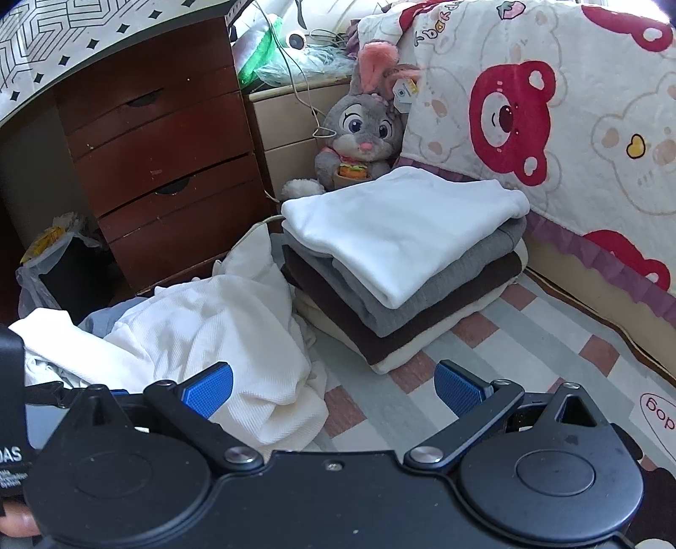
Operator: Measure the point at (305, 334) to the point at (377, 82), straight line. I need it in centimetres. No need to be exact.
Robot: 61 centimeters
Operator: Estimate the extra distance from the camera to the point at (377, 82) compared with the point at (526, 179). I need it in centimetres. No need to be exact.
Robot: 16 centimeters
Operator: Can you tell how far the point at (305, 334) is from the camera? I need it in centimetres. No need to be exact.
Robot: 52 centimeters
